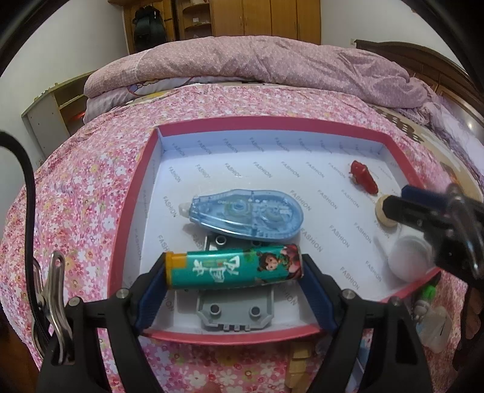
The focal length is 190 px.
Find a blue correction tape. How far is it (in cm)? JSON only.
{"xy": [247, 215], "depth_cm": 12.1}
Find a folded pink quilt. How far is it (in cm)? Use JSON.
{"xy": [257, 60], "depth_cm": 50.6}
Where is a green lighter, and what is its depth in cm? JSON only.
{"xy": [233, 267], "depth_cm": 9.7}
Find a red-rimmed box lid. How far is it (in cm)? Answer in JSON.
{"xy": [130, 193], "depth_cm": 12.0}
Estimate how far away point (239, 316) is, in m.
0.093
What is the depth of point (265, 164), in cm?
17.0
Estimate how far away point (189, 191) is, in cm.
15.2
